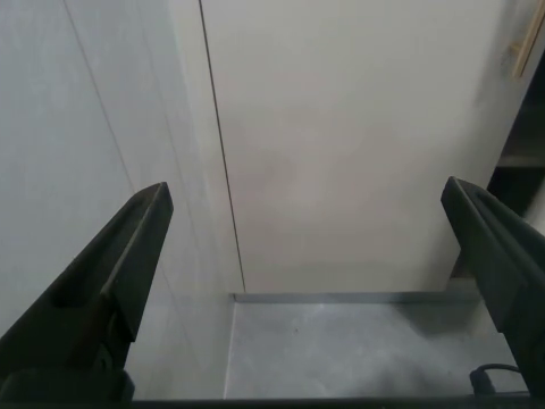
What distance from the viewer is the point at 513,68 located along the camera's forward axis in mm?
425

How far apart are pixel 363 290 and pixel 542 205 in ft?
1.09

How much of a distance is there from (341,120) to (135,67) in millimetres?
274

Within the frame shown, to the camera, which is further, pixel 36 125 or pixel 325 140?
pixel 325 140

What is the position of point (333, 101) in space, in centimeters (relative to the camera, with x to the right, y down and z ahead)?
(7.6, -12.8, 46.0)

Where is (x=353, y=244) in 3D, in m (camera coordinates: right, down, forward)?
(0.140, 0.069, 0.633)

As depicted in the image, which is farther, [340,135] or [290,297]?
[290,297]

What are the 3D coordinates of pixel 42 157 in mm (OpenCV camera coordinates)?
(-112, -23, 182)

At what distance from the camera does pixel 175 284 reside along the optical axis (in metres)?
0.39

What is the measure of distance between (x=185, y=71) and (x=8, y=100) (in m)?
0.30

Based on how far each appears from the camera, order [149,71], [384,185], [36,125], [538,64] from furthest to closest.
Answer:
[384,185]
[538,64]
[149,71]
[36,125]

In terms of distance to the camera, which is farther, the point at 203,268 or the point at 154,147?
the point at 203,268

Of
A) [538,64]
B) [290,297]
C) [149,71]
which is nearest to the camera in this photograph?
[149,71]

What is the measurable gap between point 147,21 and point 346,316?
0.68m

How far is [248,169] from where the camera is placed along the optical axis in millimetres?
529

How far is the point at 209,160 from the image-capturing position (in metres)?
0.52

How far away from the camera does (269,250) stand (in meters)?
0.64

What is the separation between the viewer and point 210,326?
22.29 inches

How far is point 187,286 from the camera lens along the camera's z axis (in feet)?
1.45

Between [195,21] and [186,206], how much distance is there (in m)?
0.20

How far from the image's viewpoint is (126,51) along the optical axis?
26.8cm

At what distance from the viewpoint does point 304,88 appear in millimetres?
449

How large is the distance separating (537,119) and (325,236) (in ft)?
1.12
